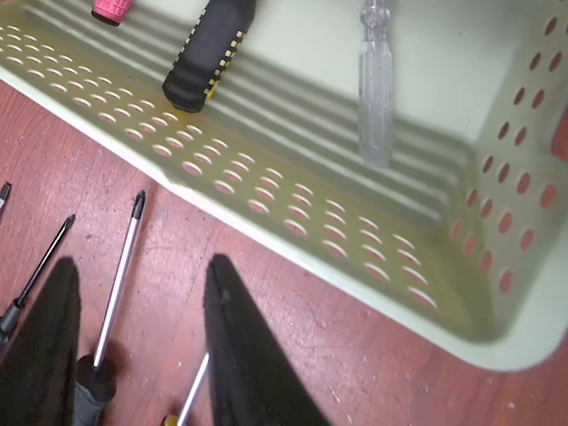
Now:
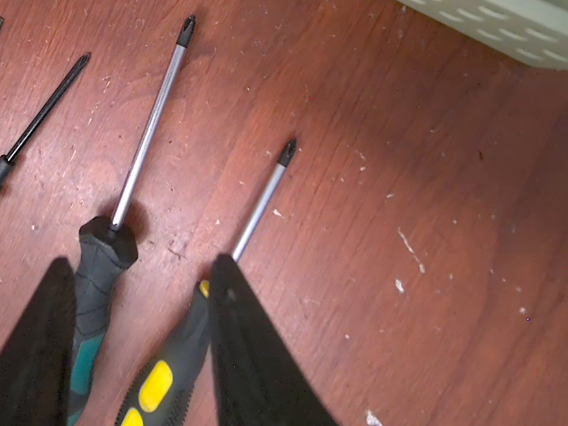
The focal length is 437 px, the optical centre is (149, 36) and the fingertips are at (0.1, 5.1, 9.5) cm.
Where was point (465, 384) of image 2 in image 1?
out of view
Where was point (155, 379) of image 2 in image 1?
out of view
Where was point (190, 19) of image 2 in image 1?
[141, 193]
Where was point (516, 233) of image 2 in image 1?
[429, 392]
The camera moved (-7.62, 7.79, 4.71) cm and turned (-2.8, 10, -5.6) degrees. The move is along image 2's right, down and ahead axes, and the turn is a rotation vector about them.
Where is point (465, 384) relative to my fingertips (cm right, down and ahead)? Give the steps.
Match in image 1: out of view, so can't triangulate
Depth ≈ 18.4 cm
Right of the camera ≈ 13.4 cm
Down from the camera ≈ 13.7 cm
Offset = (right, down, depth) - fingertips = (13.4, 13.7, 18.4) - (0.1, 5.1, 9.5) = (13.3, 8.6, 8.9) cm
Between the fingers? no
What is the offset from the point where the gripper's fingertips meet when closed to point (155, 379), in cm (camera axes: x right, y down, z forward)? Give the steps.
Match in image 1: out of view, so can't triangulate
Depth ≈ 19.3 cm
Right of the camera ≈ 0.3 cm
Down from the camera ≈ 14.2 cm
Offset = (right, down, depth) - fingertips = (0.3, 14.2, 19.3) - (0.1, 5.1, 9.5) = (0.2, 9.1, 9.8) cm
Between the fingers? no
